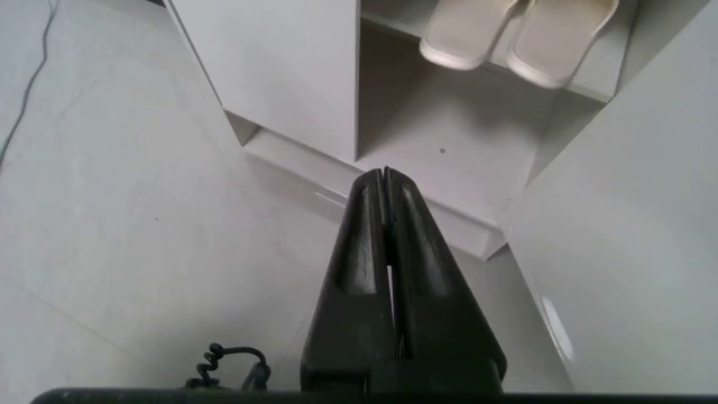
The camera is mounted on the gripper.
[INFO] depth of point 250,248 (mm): 758
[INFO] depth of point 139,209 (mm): 810
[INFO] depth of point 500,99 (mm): 700
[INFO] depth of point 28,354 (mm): 718
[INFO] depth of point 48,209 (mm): 831
